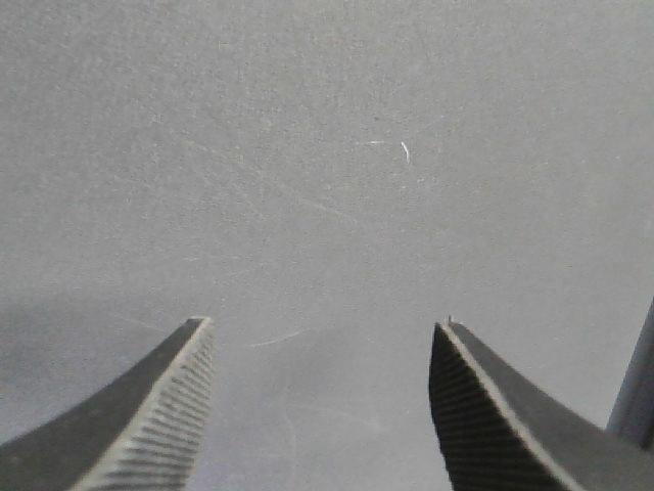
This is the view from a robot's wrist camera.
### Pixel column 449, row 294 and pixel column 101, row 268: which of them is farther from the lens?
Pixel column 449, row 294

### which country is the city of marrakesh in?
morocco

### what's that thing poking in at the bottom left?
it looks like one of the gripper's fingers, with a ridged surface.

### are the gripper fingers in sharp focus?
no, they look a bit blurry, especially toward the bottom of the picture.

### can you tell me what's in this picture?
it's a close view of a plain grey surface with scattered scratches, with two ridged gripper fingers reaching in from the bottom and a dark strip along the lower right edge.

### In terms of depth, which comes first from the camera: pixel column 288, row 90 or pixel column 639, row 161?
Pixel column 288, row 90

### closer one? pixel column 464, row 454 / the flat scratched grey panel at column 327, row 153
Pixel column 464, row 454

